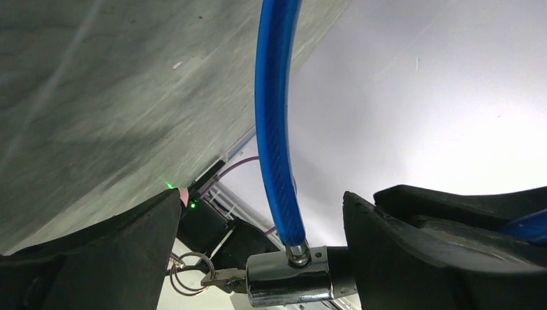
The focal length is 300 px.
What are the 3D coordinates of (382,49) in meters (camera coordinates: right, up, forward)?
(0.176, 0.170, 0.487)

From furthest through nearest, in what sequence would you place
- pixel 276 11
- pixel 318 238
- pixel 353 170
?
pixel 318 238 > pixel 353 170 > pixel 276 11

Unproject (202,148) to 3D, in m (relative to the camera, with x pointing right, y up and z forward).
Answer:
(-0.064, 0.006, 0.276)

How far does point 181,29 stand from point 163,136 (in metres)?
0.074

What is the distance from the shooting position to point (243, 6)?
0.121m

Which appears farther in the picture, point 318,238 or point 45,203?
point 318,238

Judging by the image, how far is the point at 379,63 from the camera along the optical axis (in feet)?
1.634

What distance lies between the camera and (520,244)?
4.67 inches

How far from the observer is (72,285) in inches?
2.68

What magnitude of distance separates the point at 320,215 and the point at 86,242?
0.660 metres

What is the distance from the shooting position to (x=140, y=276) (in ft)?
0.338

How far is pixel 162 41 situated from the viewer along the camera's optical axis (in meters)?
0.090

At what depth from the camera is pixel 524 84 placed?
1.435 ft

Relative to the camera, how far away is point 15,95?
0.195 feet

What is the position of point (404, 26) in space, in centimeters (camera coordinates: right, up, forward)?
(19.9, 19.5, 46.0)

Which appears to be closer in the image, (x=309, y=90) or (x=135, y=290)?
(x=135, y=290)

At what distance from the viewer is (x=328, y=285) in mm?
135

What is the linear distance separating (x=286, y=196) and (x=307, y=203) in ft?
1.997

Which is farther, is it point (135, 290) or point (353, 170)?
point (353, 170)

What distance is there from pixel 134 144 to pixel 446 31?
47.7cm

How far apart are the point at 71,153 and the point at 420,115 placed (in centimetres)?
53.1

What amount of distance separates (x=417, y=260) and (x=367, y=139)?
526 millimetres

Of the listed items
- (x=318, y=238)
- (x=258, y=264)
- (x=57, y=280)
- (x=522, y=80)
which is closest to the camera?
(x=57, y=280)
